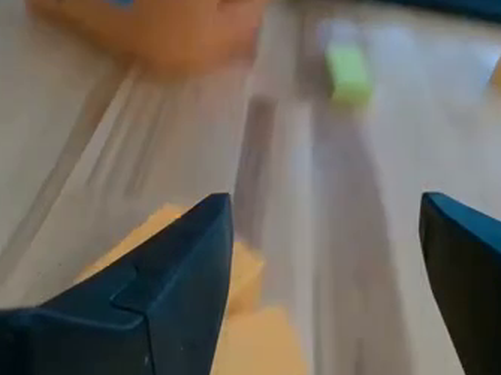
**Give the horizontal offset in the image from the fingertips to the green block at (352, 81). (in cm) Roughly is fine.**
4 cm right

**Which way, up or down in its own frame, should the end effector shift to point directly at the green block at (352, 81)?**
down

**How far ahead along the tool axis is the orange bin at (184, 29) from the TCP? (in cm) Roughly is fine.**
24 cm

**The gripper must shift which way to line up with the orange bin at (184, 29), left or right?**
left

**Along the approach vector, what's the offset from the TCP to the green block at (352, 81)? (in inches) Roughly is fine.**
10 in

